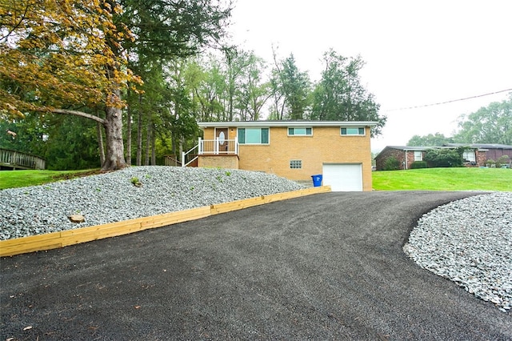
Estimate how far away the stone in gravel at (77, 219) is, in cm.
467.6
